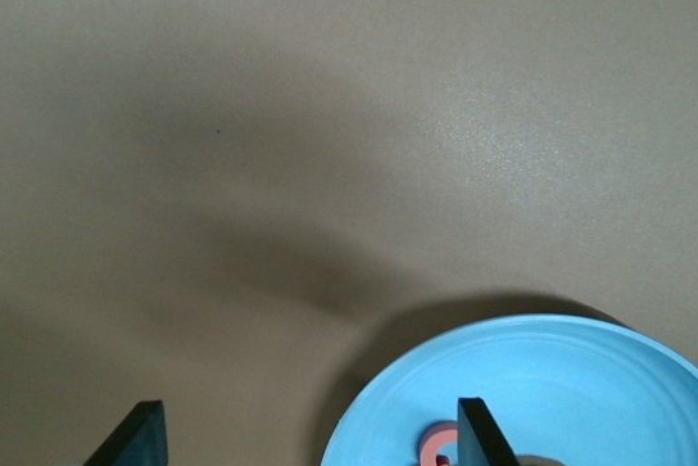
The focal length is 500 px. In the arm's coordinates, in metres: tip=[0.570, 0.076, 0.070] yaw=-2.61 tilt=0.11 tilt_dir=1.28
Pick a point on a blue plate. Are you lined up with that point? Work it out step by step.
Blue plate: pixel (574, 392)
Going straight down, the gripper lands at: (333, 323)
Offset right in the image: about 0.111 m
Offset up in the image: about -0.030 m
Image right, in the arm's axes = (cos(yaw), sin(yaw)) = (cos(-2.61), sin(-2.61)) = (-0.862, -0.507)
Image up, in the arm's axes = (-sin(yaw), cos(yaw)) = (0.507, -0.862)
Move = offset right * image right + offset up * image up = 0.111 * (-0.862, -0.507) + (-0.030) * (0.507, -0.862) = (-0.111, -0.030) m
Target = tip + move = (0.570, 0.076) + (-0.111, -0.030) = (0.459, 0.046) m
Length of the move = sqrt((-0.111)^2 + (-0.030)^2) = 0.115 m
Lined up (within 0.02 m)? 0.115 >= 0.02, so no
